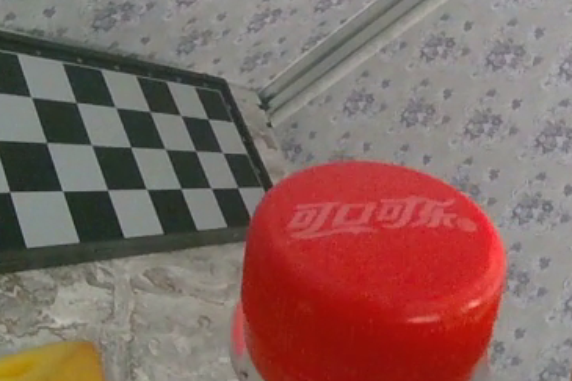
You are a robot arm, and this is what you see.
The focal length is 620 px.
Query: Because of the red-labelled bottle at x=375, y=267, which side of the frame is the risky lane, right or left?
Result: right
Query: Pulling the checkerboard at x=24, y=152 to centre it in the picture: is the leading edge its right or left side?
Result: right
